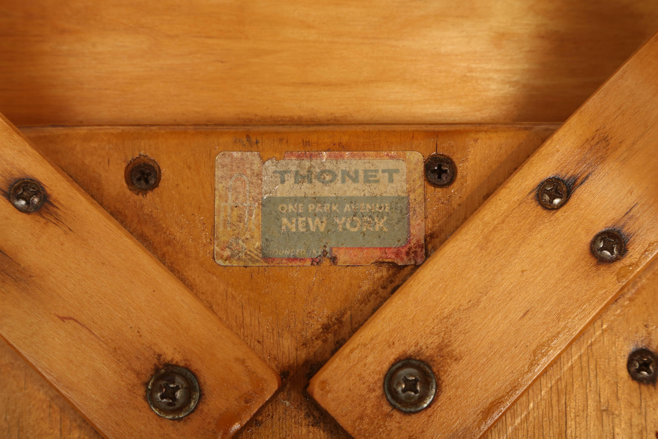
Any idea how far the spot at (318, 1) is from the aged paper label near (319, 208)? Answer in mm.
Close to 59 millimetres.

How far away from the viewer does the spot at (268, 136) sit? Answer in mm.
Depth: 143 millimetres.

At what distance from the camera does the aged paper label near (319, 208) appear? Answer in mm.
Somewhere near 140 millimetres.

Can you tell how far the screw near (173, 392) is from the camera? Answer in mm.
Maybe 124 millimetres.

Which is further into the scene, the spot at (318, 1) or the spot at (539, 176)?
The spot at (318, 1) is farther.

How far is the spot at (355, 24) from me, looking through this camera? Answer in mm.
It's roughly 150 millimetres from the lens.

